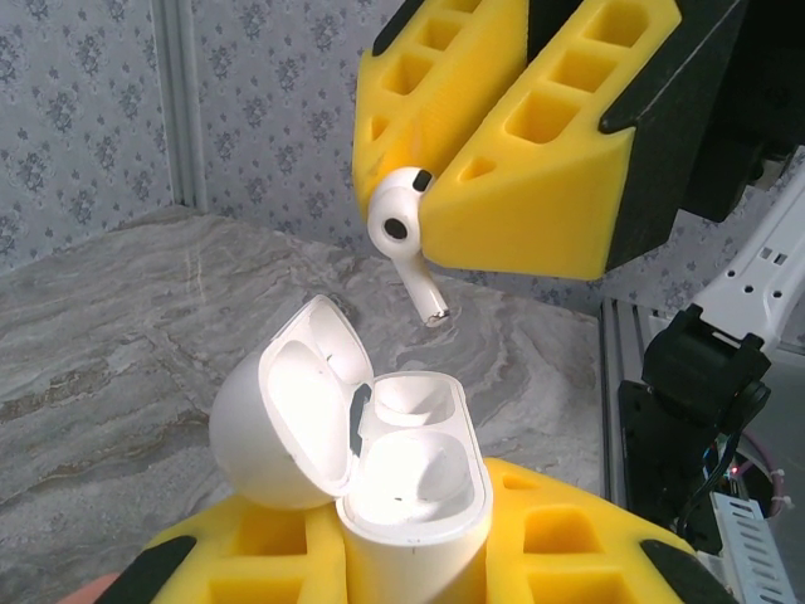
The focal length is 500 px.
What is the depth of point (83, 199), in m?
0.698
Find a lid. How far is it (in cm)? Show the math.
Position in the image: (303, 384)
Opposite edges: (249, 356), (352, 472)
Size in pixels = √((352 - 249)² + (472 - 356)²) = 155 px
Actual size ≈ 2.2 cm
Distance from the camera = focal length · actual size / size in pixels = 500 · 2.2 / 155 = 7.1 cm
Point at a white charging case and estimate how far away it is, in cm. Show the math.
Position in the image: (308, 433)
Opposite edges: (258, 350), (479, 563)
Size in pixels = √((479 - 258)² + (563 - 350)²) = 307 px
Actual size ≈ 3.9 cm
Distance from the camera = focal length · actual size / size in pixels = 500 · 3.9 / 307 = 6.4 cm
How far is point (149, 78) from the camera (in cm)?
75.5
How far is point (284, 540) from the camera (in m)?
0.069
